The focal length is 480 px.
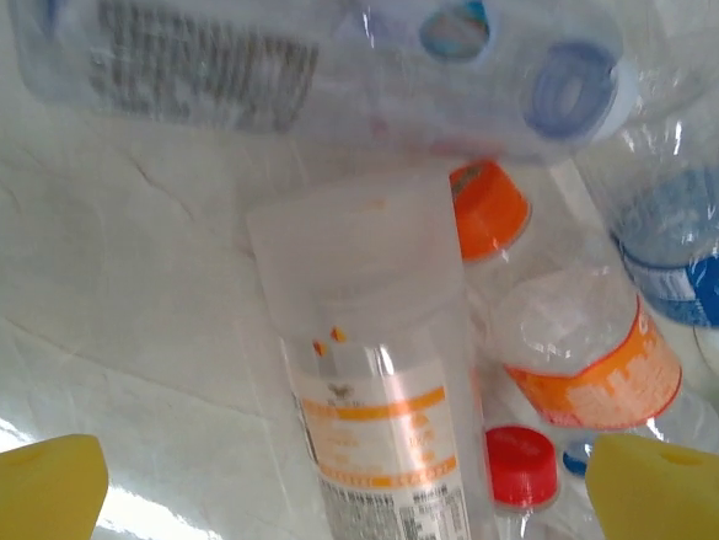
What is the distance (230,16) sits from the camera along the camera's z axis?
3.59 inches

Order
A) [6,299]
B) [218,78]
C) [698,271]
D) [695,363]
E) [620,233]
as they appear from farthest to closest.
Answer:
[695,363]
[620,233]
[698,271]
[6,299]
[218,78]

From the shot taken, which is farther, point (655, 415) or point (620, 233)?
point (620, 233)

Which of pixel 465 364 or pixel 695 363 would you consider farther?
pixel 695 363

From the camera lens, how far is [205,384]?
0.15 metres

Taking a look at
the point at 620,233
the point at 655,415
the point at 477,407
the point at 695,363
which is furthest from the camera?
the point at 695,363

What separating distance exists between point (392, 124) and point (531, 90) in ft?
0.22

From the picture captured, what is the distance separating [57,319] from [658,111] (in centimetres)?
28.1

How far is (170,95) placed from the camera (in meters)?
0.10

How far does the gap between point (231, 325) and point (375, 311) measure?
5.7 cm

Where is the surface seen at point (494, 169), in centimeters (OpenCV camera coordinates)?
(4.4, -3.2, 15.8)

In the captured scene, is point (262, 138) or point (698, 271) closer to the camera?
point (262, 138)

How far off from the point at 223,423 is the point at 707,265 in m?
0.20

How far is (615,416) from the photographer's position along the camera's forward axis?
0.596 ft

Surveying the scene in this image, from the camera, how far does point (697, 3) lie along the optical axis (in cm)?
25.0

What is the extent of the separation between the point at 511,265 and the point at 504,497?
0.294 ft

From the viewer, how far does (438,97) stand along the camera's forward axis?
0.442 ft

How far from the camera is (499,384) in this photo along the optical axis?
0.738ft

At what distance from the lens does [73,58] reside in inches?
3.42

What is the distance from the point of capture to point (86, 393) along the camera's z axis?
136 millimetres

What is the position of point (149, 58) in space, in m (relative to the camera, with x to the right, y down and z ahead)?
(-0.040, -0.040, 0.089)

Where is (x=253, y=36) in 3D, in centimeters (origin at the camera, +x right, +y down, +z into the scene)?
(-2.1, -4.6, 9.4)

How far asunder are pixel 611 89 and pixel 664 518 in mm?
137
